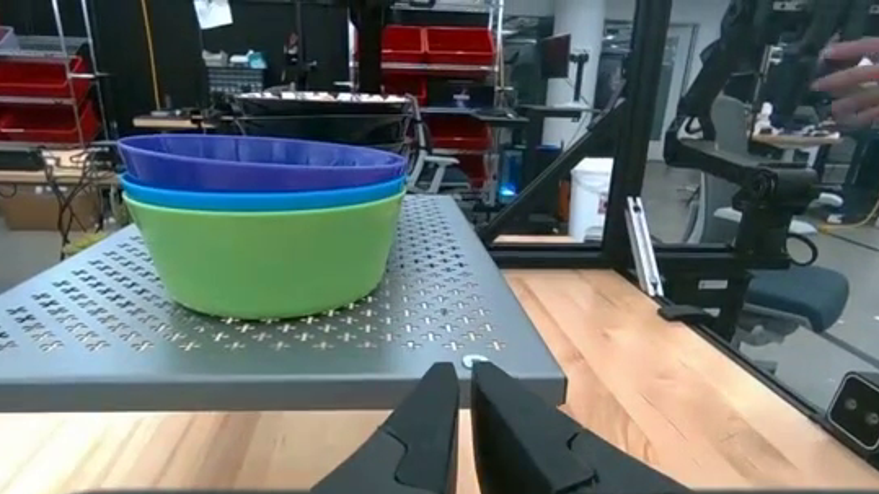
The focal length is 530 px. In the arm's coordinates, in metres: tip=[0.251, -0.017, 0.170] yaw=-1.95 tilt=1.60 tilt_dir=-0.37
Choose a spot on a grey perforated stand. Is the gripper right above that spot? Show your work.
Grey perforated stand: pixel (219, 352)
Going straight down, the gripper lands: below the image
Gap right in the image ≈ -0.080 m
Gap up in the image ≈ 0.071 m
Image right, in the arm's axes = (cos(yaw), sin(yaw)) = (cos(-1.95), sin(-1.95)) = (-0.370, -0.929)
Image up, in the arm's axes = (-sin(yaw), cos(yaw)) = (0.929, -0.370)
Move = gap right * image right + gap up * image up = -0.080 * (-0.370, -0.929) + 0.071 * (0.929, -0.370) = (0.096, 0.048) m
New position = tip + move = (0.251, -0.017) + (0.096, 0.048) = (0.347, 0.031) m
Distance to move = sqrt(0.096^2 + 0.048^2) = 0.107 m
Lined up (within 0.02 m)? 0.107 >= 0.02, so no
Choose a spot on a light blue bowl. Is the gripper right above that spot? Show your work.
Light blue bowl: pixel (260, 201)
Going straight down, the gripper lands: below the image
Gap right in the image ≈ -0.066 m
Gap up in the image ≈ 0.081 m
Image right, in the arm's axes = (cos(yaw), sin(yaw)) = (cos(-1.95), sin(-1.95)) = (-0.370, -0.929)
Image up, in the arm's axes = (-sin(yaw), cos(yaw)) = (0.929, -0.370)
Move = gap right * image right + gap up * image up = -0.066 * (-0.370, -0.929) + 0.081 * (0.929, -0.370) = (0.100, 0.031) m
New position = tip + move = (0.251, -0.017) + (0.100, 0.031) = (0.351, 0.014) m
Distance to move = sqrt(0.100^2 + 0.031^2) = 0.105 m
Lined up (within 0.02 m)? 0.105 >= 0.02, so no
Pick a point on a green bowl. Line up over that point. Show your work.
Green bowl: pixel (271, 253)
Going straight down, the gripper lands: below the image
Gap right in the image ≈ -0.064 m
Gap up in the image ≈ 0.088 m
Image right, in the arm's axes = (cos(yaw), sin(yaw)) = (cos(-1.95), sin(-1.95)) = (-0.370, -0.929)
Image up, in the arm's axes = (-sin(yaw), cos(yaw)) = (0.929, -0.370)
Move = gap right * image right + gap up * image up = -0.064 * (-0.370, -0.929) + 0.088 * (0.929, -0.370) = (0.105, 0.027) m
New position = tip + move = (0.251, -0.017) + (0.105, 0.027) = (0.356, 0.010) m
Distance to move = sqrt(0.105^2 + 0.027^2) = 0.108 m
Lined up before the move (within 0.02 m)? 0.108 >= 0.02, so no
